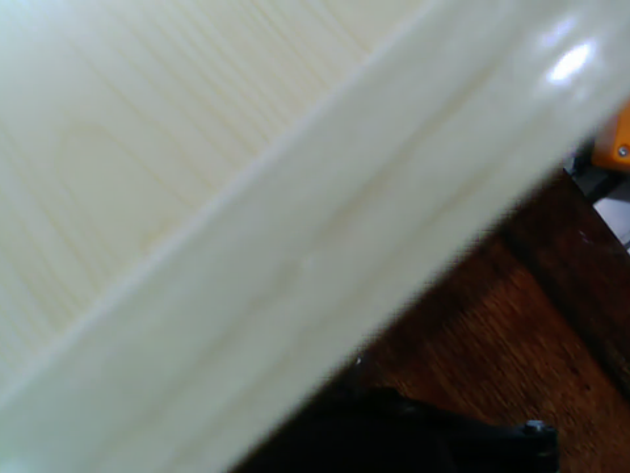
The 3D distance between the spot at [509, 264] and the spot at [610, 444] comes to 14.3 cm.
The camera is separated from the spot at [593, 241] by 39.8 cm.
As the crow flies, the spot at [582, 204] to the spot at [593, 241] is 2.7 cm.
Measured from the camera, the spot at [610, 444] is 40.2 cm away.
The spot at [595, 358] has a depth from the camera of 40.1 cm.
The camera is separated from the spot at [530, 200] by 40.2 cm.
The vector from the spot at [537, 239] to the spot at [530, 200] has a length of 2.8 cm.
